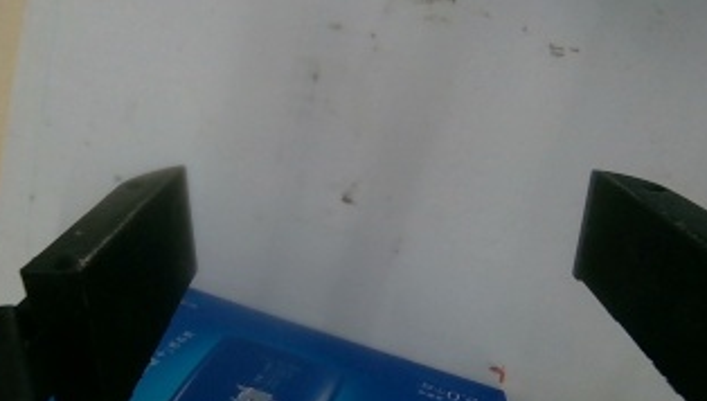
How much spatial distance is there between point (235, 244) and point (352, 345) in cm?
9.6

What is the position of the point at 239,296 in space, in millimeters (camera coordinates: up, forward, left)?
(-61, 313, 73)

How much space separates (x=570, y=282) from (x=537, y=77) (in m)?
0.116

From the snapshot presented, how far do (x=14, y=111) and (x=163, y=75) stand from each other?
0.378ft

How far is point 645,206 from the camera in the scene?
3.28 inches

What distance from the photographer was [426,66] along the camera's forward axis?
0.279m

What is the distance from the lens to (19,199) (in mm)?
331

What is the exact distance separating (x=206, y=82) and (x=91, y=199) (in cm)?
11.4

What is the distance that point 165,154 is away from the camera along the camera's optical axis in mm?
310

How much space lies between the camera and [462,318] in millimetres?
292

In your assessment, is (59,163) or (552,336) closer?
(552,336)

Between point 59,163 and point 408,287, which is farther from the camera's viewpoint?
point 59,163

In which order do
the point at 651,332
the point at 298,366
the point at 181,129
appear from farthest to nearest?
the point at 181,129
the point at 298,366
the point at 651,332

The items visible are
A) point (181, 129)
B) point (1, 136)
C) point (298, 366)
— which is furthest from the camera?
point (1, 136)

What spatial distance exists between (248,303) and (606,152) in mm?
228

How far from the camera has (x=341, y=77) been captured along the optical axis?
28.7 centimetres

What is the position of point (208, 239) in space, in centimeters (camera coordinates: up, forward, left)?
(-2.5, 31.2, 9.3)

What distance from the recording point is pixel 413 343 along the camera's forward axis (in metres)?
0.298

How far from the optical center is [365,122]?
0.945 feet

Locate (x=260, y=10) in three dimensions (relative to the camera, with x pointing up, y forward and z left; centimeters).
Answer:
(11.6, 29.1, 5.7)

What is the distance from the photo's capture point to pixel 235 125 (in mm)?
301

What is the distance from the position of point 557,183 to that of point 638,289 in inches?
7.94

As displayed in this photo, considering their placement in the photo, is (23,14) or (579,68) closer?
(579,68)
